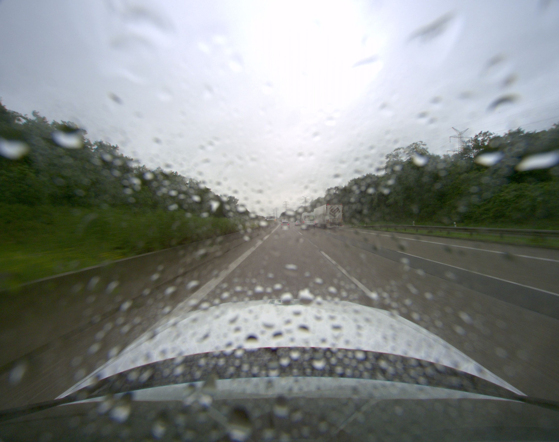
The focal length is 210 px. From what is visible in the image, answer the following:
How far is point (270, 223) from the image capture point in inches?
1676

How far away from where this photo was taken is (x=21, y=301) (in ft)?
8.12

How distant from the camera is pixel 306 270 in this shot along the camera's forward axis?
20.9 feet

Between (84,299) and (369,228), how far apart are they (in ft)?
105

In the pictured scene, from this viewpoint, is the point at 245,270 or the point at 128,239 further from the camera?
the point at 245,270

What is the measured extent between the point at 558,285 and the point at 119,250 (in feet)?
32.1

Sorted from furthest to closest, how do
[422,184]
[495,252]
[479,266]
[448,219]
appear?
1. [422,184]
2. [448,219]
3. [495,252]
4. [479,266]

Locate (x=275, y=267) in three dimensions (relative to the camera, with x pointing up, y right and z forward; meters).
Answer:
(-1.54, -0.24, 6.80)

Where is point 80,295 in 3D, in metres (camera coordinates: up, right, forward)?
(-1.13, -3.07, 3.16)

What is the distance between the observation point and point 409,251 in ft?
31.3

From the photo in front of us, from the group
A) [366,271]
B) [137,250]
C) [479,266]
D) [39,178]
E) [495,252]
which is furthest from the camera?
[39,178]

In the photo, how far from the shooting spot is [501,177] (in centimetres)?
3295

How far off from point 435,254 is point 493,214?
27.6 metres

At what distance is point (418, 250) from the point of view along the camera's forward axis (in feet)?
32.6

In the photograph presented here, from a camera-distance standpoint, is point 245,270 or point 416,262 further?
point 416,262

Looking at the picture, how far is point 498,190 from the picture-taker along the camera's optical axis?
29.2 m

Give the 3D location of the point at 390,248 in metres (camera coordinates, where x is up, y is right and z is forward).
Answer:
(-1.45, 5.38, 10.55)

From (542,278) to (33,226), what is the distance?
36.7 metres

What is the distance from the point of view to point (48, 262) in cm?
284

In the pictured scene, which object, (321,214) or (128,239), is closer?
(128,239)

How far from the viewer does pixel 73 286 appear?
10.0 feet

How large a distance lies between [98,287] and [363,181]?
63.4 m

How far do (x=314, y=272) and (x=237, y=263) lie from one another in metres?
2.89
